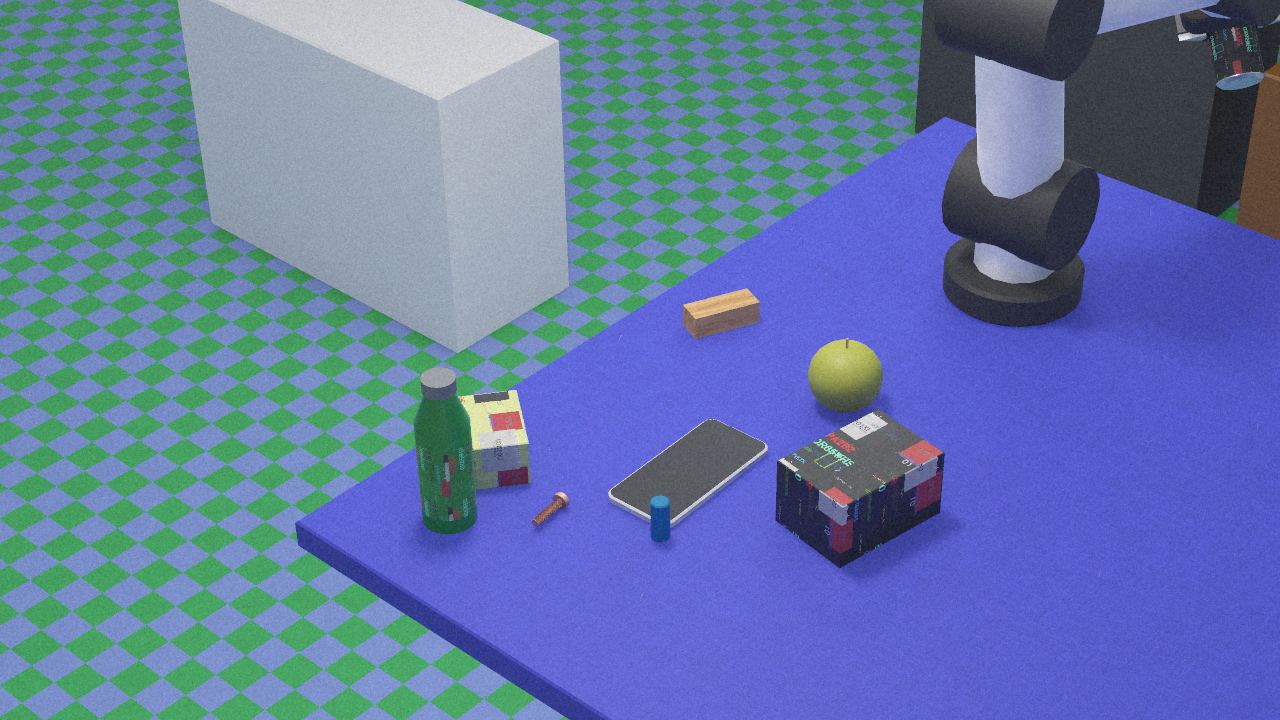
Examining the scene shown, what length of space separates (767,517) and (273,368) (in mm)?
1793

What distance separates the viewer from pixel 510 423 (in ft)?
6.16

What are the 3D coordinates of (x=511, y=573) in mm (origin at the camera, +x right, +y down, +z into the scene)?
(-110, 182, 1778)

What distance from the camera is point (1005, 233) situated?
203.4 cm

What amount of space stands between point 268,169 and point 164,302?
0.970 ft

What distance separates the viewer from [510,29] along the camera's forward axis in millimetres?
3416

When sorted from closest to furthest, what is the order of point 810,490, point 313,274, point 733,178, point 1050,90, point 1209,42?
point 810,490
point 1050,90
point 1209,42
point 313,274
point 733,178

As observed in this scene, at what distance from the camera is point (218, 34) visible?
11.685 ft

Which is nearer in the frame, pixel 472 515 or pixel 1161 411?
pixel 472 515

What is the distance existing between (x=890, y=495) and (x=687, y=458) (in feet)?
0.69

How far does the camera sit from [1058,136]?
6.519ft

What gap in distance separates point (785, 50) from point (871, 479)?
2757 mm

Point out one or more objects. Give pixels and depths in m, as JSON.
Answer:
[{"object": "bolt", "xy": [554, 506], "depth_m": 1.836}, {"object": "bottle", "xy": [444, 455], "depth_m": 1.773}]

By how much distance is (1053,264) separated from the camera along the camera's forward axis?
2.04m

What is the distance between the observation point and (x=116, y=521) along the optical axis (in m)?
3.14

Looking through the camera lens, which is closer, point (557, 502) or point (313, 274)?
point (557, 502)

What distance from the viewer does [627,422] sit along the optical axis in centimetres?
195.4

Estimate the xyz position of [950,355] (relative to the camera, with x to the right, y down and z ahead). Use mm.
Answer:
(304, -4, 2037)
